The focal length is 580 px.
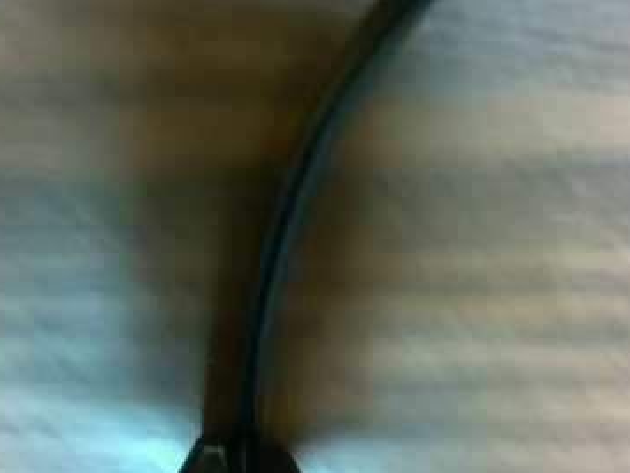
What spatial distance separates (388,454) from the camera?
99 mm

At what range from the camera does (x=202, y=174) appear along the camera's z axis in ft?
0.259

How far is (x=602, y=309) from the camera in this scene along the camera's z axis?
0.303 feet

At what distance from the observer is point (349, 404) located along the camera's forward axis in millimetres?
95

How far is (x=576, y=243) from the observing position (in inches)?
3.46

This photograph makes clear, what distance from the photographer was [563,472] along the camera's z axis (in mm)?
104

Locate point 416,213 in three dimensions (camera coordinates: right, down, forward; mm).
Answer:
(14, -3, 84)

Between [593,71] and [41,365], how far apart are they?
0.090 meters

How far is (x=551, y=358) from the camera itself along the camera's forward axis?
0.095m

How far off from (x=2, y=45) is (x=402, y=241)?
6.0 cm

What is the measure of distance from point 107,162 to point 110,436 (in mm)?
48

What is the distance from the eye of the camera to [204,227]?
82 millimetres

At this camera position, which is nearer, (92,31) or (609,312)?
(92,31)

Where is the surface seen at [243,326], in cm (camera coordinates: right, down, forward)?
(-1.1, 1.4, 8.8)

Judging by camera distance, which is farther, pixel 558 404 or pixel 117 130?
pixel 558 404

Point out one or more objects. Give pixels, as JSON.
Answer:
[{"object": "thin black cable", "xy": [287, 243]}]

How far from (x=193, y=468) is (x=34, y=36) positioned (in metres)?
0.062
